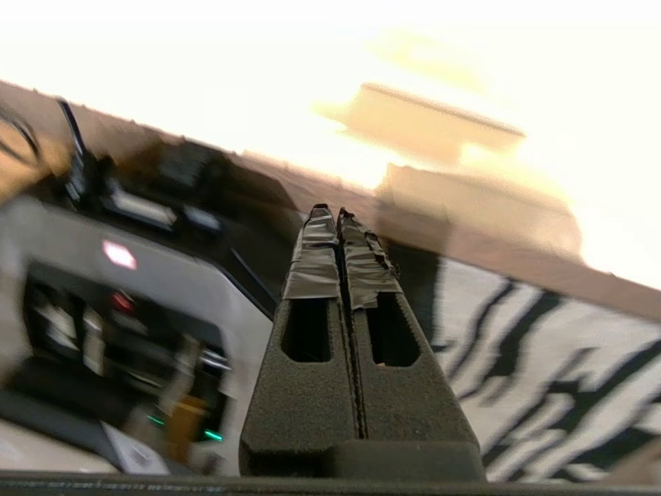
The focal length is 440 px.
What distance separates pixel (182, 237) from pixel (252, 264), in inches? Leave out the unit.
3.2
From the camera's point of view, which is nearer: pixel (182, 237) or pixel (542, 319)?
pixel (182, 237)
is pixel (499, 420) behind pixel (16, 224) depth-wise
Yes.
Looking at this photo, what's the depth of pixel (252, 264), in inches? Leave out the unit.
19.3
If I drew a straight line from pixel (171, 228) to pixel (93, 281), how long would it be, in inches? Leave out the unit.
4.6
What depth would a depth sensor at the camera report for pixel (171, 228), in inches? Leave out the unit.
19.2
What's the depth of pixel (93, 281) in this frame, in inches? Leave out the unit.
19.7
